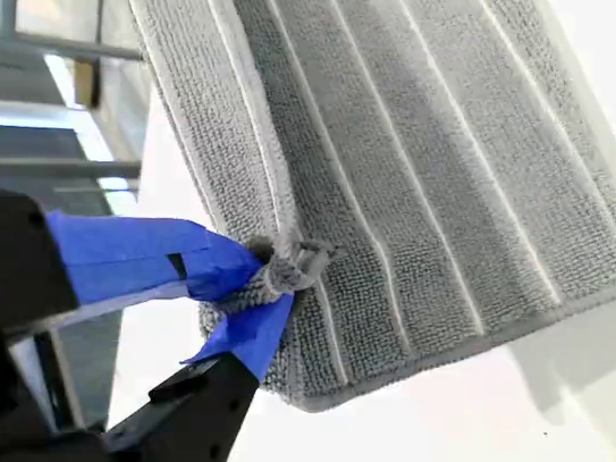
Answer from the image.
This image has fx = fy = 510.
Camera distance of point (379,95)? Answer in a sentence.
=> The distance between the camera and point (379,95) comes out to 17.9cm.
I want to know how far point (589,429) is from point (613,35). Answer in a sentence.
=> The distance from point (589,429) to point (613,35) is 13.6cm.
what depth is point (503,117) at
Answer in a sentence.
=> Along the camera's viewing axis, point (503,117) is 17.3cm out.
